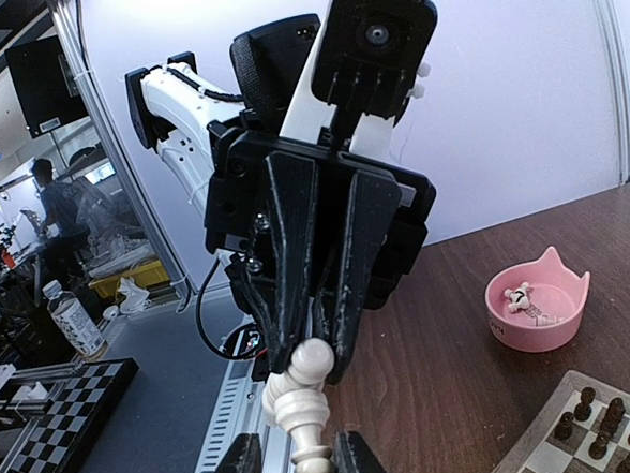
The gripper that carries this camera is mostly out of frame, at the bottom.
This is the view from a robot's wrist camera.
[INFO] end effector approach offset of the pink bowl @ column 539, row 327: 19.9 centimetres
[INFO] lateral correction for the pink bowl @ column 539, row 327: Right
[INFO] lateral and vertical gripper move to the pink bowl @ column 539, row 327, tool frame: Right: 25.8 centimetres / down: 11.1 centimetres
